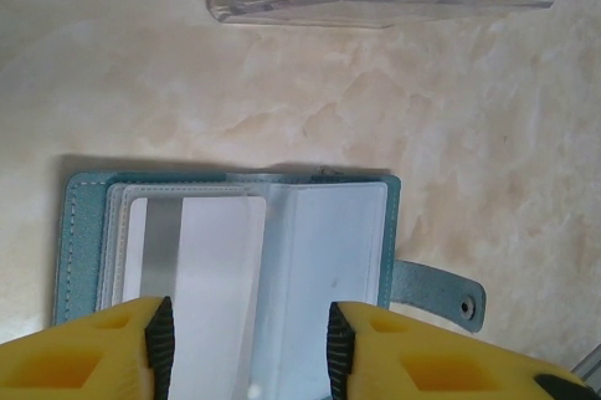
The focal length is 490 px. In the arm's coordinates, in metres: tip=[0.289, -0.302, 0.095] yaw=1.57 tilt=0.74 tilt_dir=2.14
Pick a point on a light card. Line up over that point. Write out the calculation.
Light card: pixel (219, 271)
Spot straight below the gripper: (109, 239)
Gap right in the image ≈ 0.039 m
Gap up in the image ≈ -0.017 m
Image right, in the arm's axes = (cos(yaw), sin(yaw)) = (cos(1.57), sin(1.57)) = (0.001, 1.000)
Image up, in the arm's axes = (-sin(yaw), cos(yaw)) = (-1.000, 0.001)
Move = gap right * image right + gap up * image up = 0.039 * (0.001, 1.000) + (-0.017) * (-1.000, 0.001) = (0.017, 0.039) m
New position = tip + move = (0.289, -0.302) + (0.017, 0.039) = (0.306, -0.263) m
Distance to move = sqrt(0.017^2 + 0.039^2) = 0.043 m
Lined up to begin with (within 0.02 m)? 0.043 >= 0.02, so no
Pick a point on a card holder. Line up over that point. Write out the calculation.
Card holder: pixel (338, 263)
Spot straight below the gripper: (109, 239)
Gap right in the image ≈ 0.100 m
Gap up in the image ≈ -0.027 m
Image right, in the arm's axes = (cos(yaw), sin(yaw)) = (cos(1.57), sin(1.57)) = (0.001, 1.000)
Image up, in the arm's axes = (-sin(yaw), cos(yaw)) = (-1.000, 0.001)
Move = gap right * image right + gap up * image up = 0.100 * (0.001, 1.000) + (-0.027) * (-1.000, 0.001) = (0.027, 0.100) m
New position = tip + move = (0.289, -0.302) + (0.027, 0.100) = (0.316, -0.202) m
Distance to move = sqrt(0.027^2 + 0.100^2) = 0.104 m
Lined up to begin with (within 0.02 m)? 0.104 >= 0.02, so no
